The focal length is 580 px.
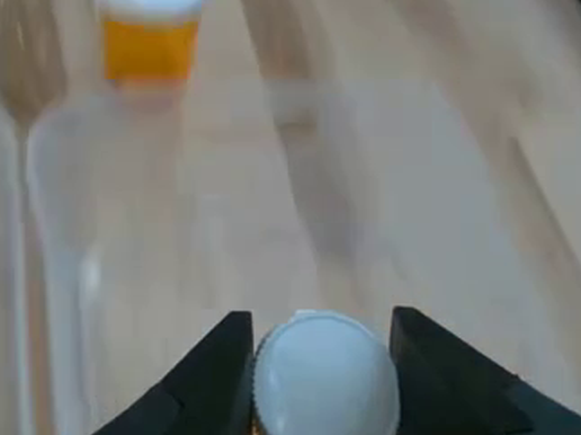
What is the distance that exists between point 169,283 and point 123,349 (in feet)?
0.107

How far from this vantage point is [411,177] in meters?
0.291

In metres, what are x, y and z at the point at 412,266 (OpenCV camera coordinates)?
(0.053, 0.022, 0.266)

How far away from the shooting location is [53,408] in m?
0.194

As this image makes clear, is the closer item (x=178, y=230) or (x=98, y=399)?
(x=98, y=399)

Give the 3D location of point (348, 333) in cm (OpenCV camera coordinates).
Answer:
(0.9, 2.0, 9.8)

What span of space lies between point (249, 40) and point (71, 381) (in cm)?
19.3

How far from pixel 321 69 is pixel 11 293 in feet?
0.621

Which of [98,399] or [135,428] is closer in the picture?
[135,428]

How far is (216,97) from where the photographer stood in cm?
28.2

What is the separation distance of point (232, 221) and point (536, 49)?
0.230 metres

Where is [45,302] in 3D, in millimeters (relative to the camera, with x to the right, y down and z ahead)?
(-93, 32, 211)

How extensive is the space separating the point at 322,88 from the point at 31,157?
147 millimetres

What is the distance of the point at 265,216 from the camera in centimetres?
25.7

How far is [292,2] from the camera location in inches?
12.91

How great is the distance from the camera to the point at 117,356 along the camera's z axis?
0.210m

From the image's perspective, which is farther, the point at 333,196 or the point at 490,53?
the point at 490,53

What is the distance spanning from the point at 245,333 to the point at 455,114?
256mm

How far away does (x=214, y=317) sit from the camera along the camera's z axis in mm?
228

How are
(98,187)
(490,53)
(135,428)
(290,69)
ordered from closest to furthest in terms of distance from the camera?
(135,428) → (98,187) → (290,69) → (490,53)

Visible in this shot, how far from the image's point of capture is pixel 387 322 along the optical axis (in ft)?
0.815

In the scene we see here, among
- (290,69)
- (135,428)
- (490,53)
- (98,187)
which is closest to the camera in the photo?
(135,428)

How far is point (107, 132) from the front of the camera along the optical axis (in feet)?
0.837
